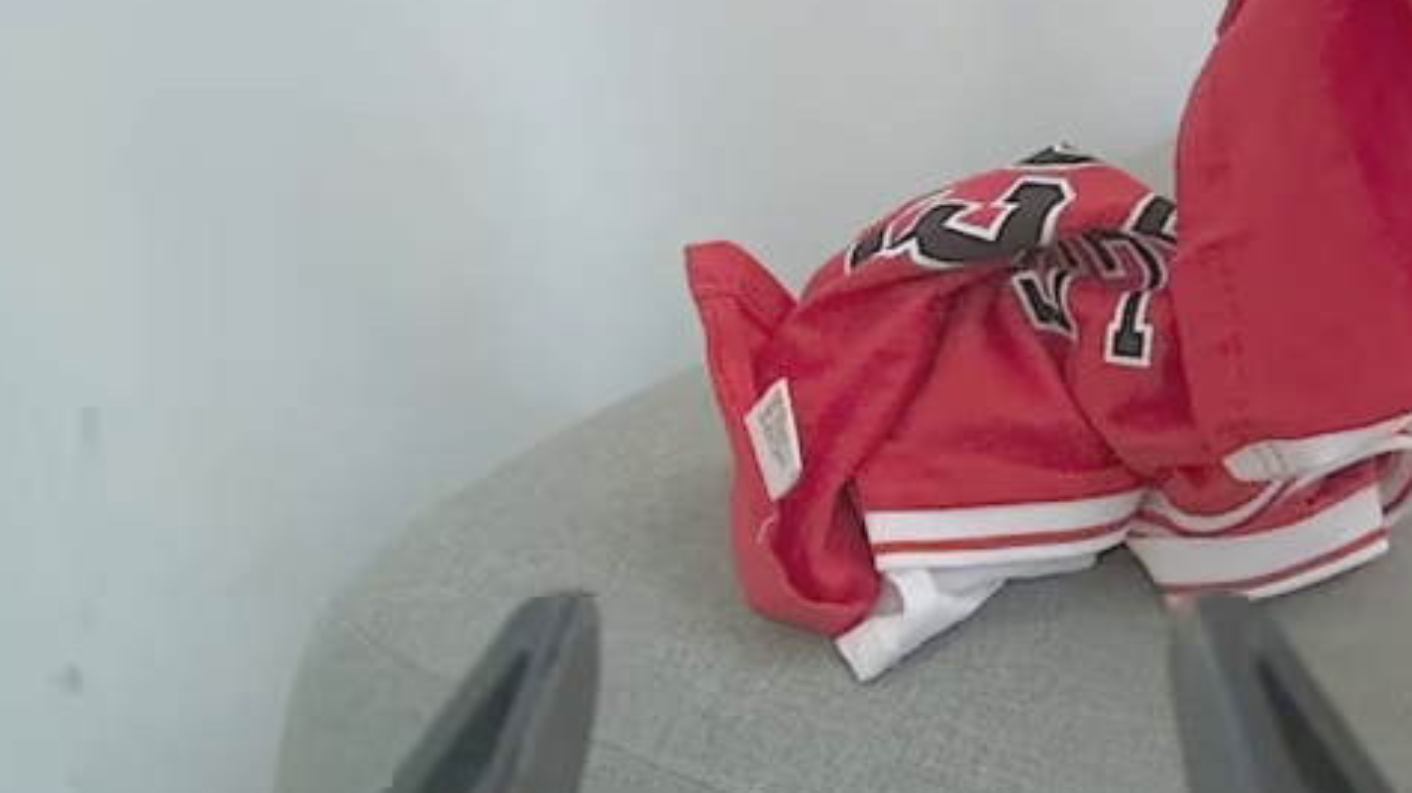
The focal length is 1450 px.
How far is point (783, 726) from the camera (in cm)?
39.7
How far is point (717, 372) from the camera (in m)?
0.41
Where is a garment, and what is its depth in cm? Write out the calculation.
Location: (952, 387)
Opposite edges: (1009, 166), (1090, 559)
Apparent span = √((1090 - 1009)² + (559 - 166)²) = 401 px
True span ≈ 11.3 cm
Depth = focal length · true span / apparent span = 1450 · 11.3 / 401 = 40.9 cm
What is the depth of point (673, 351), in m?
0.79
